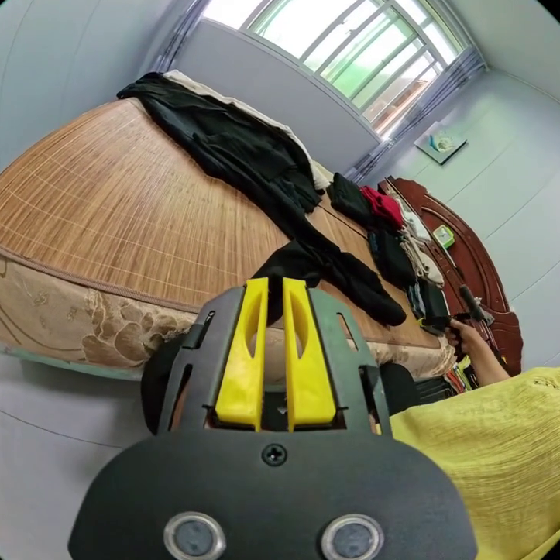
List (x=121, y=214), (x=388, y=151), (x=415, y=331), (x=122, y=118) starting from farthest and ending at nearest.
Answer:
(x=388, y=151), (x=415, y=331), (x=122, y=118), (x=121, y=214)

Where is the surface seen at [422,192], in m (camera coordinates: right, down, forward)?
(1.872, -1.151, 2.396)

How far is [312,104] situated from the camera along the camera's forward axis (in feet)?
7.384

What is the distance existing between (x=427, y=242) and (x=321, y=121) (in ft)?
6.679

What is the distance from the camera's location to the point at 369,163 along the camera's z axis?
2975mm

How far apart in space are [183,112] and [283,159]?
565mm

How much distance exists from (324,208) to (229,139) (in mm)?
706

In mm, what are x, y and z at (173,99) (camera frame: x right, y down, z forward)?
(-527, -914, 797)

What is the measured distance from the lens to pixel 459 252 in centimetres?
184.0

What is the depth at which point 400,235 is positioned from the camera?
1722 millimetres

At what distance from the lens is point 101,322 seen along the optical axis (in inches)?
12.45

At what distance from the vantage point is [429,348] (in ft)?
3.929

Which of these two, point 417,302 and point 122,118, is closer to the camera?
point 122,118

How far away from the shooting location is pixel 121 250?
38.4 cm

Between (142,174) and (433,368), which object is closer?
(142,174)

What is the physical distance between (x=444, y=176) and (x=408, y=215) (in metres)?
1.277

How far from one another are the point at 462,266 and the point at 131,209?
260.1 cm

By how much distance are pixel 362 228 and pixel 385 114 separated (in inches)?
97.76

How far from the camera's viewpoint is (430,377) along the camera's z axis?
1260 mm

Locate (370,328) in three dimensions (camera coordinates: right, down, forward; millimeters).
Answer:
(370, 196, 834)

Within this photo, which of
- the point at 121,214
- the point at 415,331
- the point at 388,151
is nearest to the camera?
the point at 121,214

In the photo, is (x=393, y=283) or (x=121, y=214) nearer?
(x=121, y=214)

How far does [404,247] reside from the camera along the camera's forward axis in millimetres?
1633
